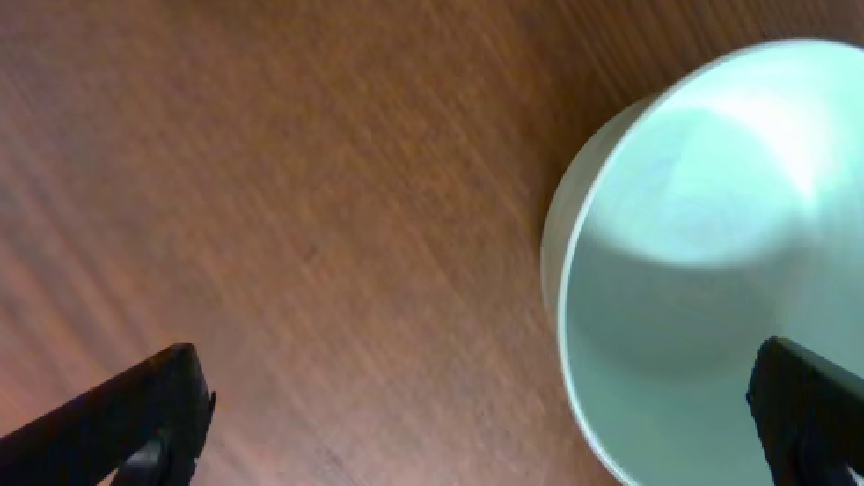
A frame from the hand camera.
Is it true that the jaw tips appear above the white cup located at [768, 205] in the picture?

No.

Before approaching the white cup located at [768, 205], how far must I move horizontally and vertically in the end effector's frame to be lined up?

It's 3.7 in right and 0.8 in down in the gripper's frame.

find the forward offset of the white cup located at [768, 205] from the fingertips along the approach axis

3.6 in along the approach axis.

